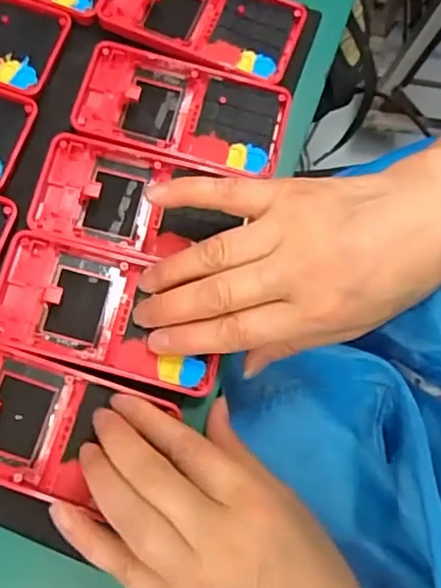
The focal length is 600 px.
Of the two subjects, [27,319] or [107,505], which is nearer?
[107,505]

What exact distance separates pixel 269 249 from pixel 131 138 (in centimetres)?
11.8

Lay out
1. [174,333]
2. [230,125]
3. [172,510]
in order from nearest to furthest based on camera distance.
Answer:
[172,510], [174,333], [230,125]

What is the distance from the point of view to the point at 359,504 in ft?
1.224

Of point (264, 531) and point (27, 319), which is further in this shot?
point (27, 319)

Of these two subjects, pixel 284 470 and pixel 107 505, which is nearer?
pixel 107 505

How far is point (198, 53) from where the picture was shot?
0.355 m

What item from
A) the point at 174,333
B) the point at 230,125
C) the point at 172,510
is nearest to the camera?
the point at 172,510

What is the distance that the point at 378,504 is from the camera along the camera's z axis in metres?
0.374

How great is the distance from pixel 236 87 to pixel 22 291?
0.173 m

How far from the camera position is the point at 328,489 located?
1.235 ft

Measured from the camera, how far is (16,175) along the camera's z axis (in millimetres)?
325

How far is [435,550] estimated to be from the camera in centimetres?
26.5

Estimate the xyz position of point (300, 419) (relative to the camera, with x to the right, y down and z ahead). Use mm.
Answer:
(46, 74, 385)

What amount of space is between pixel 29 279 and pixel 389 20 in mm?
1110

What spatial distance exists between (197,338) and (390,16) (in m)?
1.098

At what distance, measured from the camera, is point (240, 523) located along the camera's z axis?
270mm

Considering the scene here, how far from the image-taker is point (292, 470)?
1.245 feet

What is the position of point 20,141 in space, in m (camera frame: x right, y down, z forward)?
(-0.116, -0.088, 0.327)

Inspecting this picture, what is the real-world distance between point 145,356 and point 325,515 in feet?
0.478

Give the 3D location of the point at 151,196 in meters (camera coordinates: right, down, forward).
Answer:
(-0.035, -0.048, 0.288)

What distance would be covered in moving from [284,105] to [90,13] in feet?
0.439

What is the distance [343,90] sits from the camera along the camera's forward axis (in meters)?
0.644
